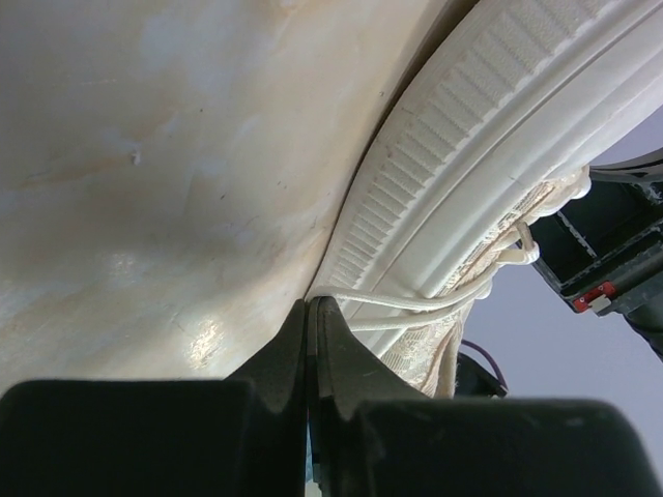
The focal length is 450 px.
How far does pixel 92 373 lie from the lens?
11.0 cm

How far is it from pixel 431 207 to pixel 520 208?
0.026 metres

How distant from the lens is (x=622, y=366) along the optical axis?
27.63 inches

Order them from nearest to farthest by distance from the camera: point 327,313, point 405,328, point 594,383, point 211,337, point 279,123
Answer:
point 279,123 → point 327,313 → point 211,337 → point 405,328 → point 594,383

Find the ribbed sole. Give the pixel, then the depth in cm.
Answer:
[490, 114], 11.1 cm

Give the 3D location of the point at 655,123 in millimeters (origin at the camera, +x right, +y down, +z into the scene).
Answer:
(430, -166, 606)

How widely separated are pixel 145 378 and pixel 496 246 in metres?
0.122

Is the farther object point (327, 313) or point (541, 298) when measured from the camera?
point (541, 298)

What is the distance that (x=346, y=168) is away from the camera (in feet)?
0.450

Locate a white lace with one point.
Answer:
(407, 302)

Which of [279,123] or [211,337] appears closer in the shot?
[279,123]

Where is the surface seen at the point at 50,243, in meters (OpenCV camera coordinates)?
(-0.044, -0.001, 0.069)

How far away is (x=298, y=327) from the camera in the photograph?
112mm

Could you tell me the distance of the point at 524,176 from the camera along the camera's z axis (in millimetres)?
116

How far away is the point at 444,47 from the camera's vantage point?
111 millimetres

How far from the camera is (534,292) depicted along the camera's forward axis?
2.477ft

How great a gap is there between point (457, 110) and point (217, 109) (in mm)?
65

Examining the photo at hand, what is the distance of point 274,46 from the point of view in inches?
2.94
